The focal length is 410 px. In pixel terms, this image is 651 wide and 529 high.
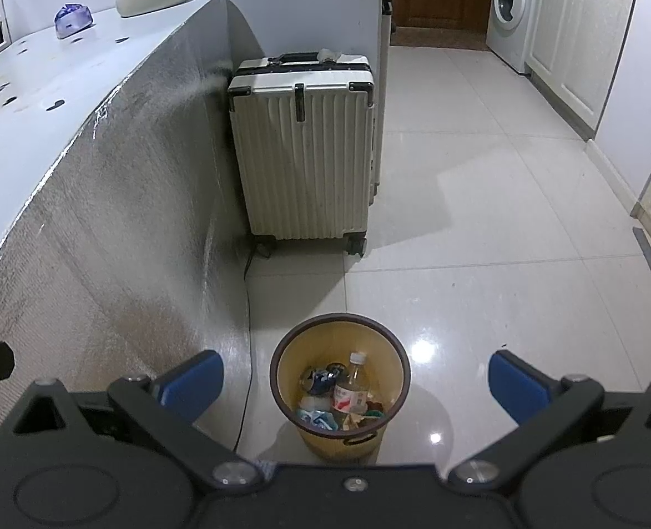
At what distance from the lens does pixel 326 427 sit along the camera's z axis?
78.9 cm

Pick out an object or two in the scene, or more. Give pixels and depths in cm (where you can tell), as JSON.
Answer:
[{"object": "yellow trash bin", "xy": [345, 428]}, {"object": "crushed blue wrapper", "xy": [320, 378], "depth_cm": 82.2}, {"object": "plastic bottle", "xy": [351, 389], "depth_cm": 81.5}, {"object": "cream suitcase", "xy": [303, 150], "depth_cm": 98.9}]

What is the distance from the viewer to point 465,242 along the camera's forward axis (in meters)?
1.267

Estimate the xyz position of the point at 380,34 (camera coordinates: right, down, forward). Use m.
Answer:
(0.138, -0.615, 0.979)

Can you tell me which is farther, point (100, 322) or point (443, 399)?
point (443, 399)

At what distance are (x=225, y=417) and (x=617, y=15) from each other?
200.4 centimetres

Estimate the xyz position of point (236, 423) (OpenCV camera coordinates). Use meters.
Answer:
(-0.199, 0.346, 0.844)

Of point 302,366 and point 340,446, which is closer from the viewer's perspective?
point 340,446

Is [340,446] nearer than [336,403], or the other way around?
[340,446]

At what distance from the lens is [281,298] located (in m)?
1.149

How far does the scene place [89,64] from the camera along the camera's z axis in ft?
1.680

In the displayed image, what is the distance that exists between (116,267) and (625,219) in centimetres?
167.5

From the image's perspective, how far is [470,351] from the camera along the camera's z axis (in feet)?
3.298

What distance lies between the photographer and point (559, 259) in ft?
3.912

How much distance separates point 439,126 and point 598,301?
1.067 meters

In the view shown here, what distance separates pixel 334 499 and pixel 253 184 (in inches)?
41.64

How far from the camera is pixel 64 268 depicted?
322 millimetres

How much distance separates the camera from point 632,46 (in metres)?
1.136
